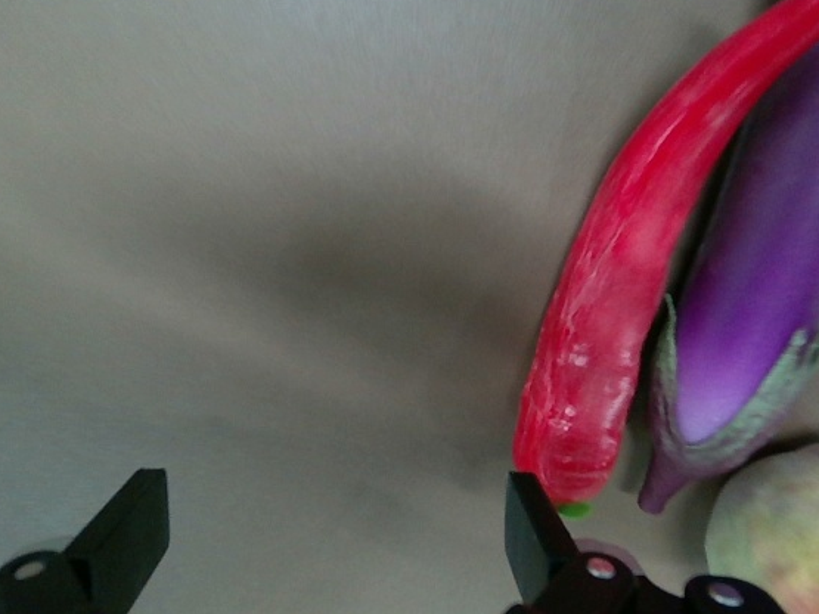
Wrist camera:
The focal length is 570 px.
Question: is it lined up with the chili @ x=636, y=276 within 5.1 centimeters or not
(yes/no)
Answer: No

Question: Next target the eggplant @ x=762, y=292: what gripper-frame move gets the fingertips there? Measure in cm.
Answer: Right: 11.8 centimeters / up: 5.5 centimeters / back: 0.1 centimeters

